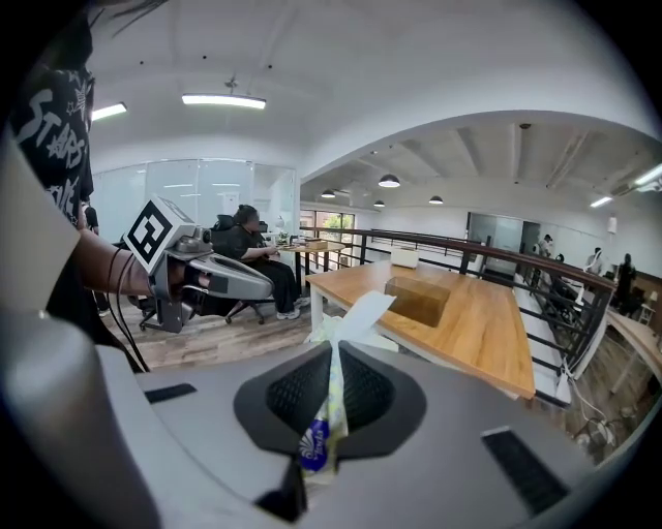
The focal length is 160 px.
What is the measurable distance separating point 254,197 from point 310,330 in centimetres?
307.8

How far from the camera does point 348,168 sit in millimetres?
5900

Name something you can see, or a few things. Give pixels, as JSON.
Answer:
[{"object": "pack", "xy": [328, 412]}]

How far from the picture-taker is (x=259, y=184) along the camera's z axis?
3094mm

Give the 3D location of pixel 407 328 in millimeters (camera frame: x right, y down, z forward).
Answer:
(237, 200, 460)

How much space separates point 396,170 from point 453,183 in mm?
2412

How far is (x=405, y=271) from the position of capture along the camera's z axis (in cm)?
108.7

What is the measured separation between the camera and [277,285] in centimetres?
171.5

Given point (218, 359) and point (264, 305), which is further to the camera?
point (264, 305)

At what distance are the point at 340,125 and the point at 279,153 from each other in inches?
65.32

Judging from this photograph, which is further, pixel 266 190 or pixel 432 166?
pixel 432 166

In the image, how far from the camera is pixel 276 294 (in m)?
1.731

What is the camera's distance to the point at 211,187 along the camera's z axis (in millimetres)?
2520

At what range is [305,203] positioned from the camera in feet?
21.079

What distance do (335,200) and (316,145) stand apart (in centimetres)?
410.1

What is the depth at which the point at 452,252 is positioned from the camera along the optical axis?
572.4 cm

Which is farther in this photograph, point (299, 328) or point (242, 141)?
point (242, 141)

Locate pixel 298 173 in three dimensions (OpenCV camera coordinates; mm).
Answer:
(-858, -2276, 3442)
